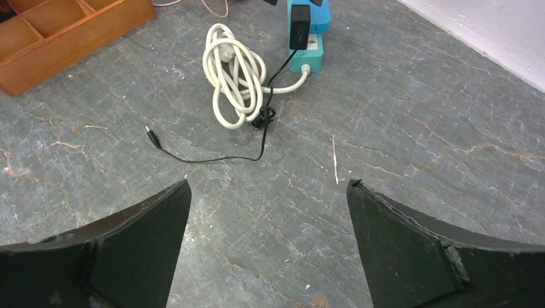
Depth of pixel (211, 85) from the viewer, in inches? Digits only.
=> 16.3
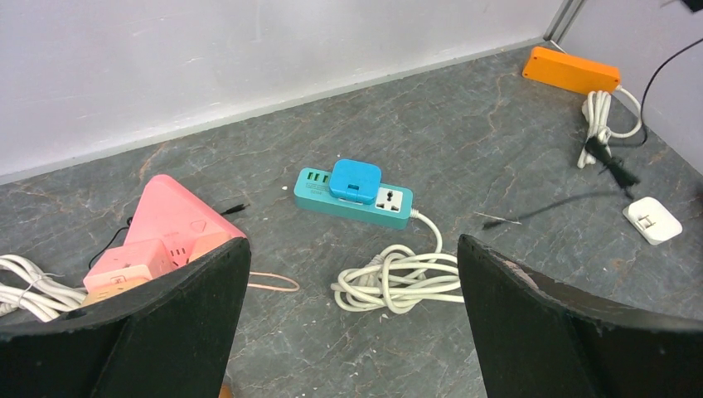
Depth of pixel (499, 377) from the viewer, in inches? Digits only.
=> 4.2
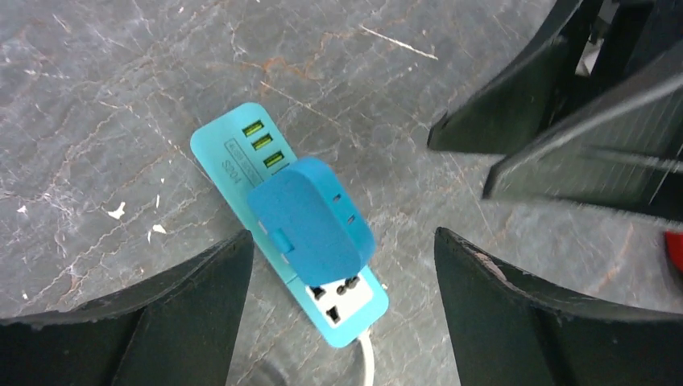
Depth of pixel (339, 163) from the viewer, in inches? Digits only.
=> 10.0
